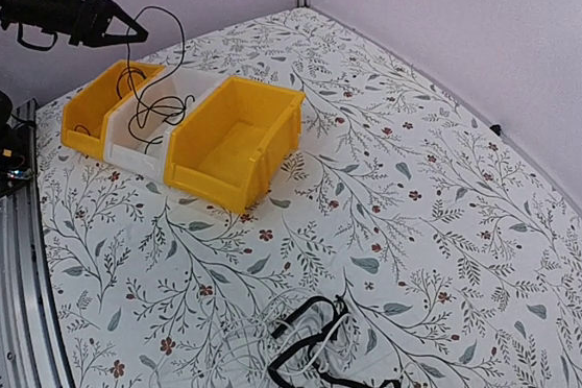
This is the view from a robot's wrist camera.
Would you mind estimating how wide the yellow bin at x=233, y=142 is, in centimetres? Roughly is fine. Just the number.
14

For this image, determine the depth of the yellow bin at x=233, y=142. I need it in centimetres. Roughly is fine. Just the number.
50

